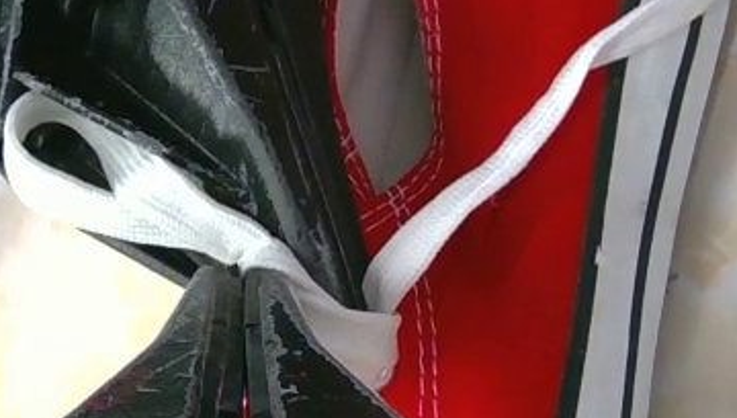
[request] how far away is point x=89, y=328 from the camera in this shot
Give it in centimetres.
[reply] ~32.2 centimetres
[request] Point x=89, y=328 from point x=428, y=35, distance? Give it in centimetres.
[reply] ~20.9 centimetres
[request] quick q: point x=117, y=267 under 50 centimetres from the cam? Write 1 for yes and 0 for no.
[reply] 1
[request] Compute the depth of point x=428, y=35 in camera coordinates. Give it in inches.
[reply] ~6.5 inches
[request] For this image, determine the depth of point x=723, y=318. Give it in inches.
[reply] ~6.6 inches
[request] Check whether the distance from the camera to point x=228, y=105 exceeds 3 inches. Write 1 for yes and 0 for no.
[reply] 1
